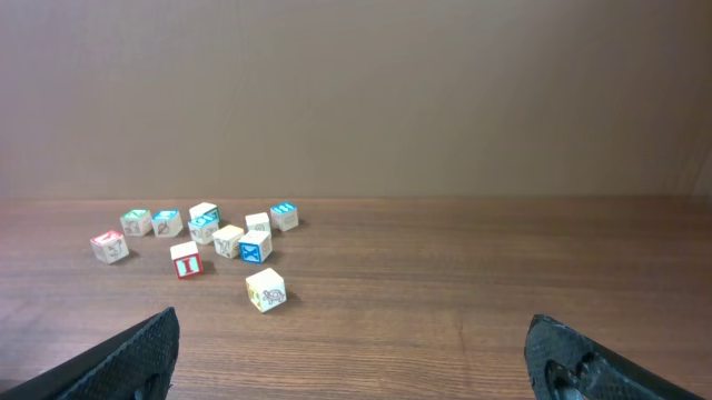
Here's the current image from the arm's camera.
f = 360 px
**Can you estimate how wide the cream cube near <228, 235> actually is?
[A] 1.9 cm
[B] 6.8 cm
[C] 12.9 cm
[D] 3.6 cm**
[D] 3.6 cm

**How far is the cream cube near <228, 235> away from the green-faced cube near <137, 226>?
[A] 16.9 cm
[B] 25.8 cm**
[A] 16.9 cm

